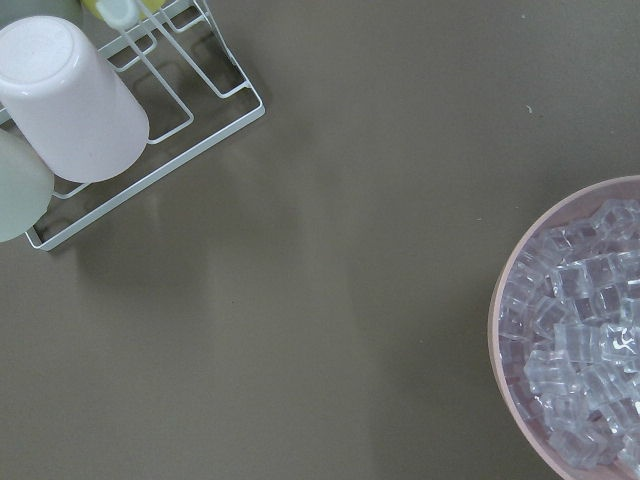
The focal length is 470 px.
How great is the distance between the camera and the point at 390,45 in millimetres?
410

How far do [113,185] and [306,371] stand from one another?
230 mm

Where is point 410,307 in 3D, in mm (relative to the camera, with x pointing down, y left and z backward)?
(52, -72, -373)

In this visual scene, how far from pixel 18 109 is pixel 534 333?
343 mm

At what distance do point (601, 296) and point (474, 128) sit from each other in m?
0.17

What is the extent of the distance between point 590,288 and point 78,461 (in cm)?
40.7

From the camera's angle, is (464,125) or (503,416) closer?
(503,416)

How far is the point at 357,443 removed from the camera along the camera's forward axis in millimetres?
359

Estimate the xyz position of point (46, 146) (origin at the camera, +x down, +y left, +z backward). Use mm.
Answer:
(-59, 168, -284)

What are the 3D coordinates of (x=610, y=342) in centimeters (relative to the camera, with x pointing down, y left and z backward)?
(6.6, -19.1, -30.5)

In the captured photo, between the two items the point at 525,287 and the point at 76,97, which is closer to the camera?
the point at 76,97

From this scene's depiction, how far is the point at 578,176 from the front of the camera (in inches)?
15.01

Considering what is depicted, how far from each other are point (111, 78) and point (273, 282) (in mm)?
189

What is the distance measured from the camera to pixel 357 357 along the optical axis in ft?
1.21

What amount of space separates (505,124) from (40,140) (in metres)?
0.35

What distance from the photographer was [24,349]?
0.39 m

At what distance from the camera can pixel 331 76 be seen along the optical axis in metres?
0.41

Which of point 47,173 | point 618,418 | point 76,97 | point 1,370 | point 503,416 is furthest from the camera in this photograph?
point 1,370

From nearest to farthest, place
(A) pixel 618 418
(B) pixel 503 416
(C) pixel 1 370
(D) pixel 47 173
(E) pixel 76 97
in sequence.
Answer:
(E) pixel 76 97 → (A) pixel 618 418 → (D) pixel 47 173 → (B) pixel 503 416 → (C) pixel 1 370

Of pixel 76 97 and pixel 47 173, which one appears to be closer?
pixel 76 97

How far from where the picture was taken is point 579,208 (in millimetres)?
300

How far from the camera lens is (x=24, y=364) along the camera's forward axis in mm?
385

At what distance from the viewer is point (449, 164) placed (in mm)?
390
